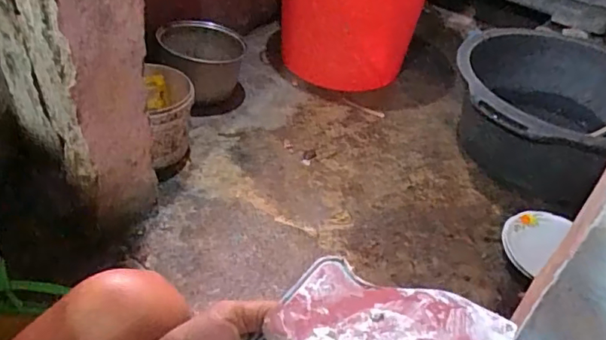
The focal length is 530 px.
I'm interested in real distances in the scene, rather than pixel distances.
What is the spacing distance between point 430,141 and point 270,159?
0.432 meters

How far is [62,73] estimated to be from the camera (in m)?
0.707

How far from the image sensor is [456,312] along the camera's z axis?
14.32 inches

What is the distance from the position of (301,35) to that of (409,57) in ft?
1.335

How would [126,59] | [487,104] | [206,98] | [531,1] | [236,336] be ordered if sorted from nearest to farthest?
[236,336]
[126,59]
[487,104]
[206,98]
[531,1]

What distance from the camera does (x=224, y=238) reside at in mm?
1017

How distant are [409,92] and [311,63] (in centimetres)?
31.6

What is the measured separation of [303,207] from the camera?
1.125m

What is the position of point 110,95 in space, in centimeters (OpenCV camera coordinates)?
(-29.6, -11.5, 80.2)

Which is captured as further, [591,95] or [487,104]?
[591,95]

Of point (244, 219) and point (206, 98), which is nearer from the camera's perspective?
point (244, 219)

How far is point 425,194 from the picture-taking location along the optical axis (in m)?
1.240

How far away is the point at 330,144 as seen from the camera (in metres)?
1.310

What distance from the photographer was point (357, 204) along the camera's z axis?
1170mm

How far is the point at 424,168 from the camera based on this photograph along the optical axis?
129.9 centimetres

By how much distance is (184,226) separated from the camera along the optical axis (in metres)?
1.022

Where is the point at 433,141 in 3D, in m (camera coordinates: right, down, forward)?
(0.342, -0.076, 1.383)

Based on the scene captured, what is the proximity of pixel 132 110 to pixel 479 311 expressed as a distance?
2.136 ft

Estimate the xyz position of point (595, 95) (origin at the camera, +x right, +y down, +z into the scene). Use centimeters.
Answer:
(87.0, -22.1, 158.2)

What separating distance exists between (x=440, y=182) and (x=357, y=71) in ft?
1.601

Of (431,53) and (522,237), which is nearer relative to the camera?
(522,237)

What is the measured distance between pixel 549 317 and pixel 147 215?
76.4 centimetres

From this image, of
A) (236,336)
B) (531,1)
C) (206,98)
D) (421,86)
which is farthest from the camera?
(531,1)
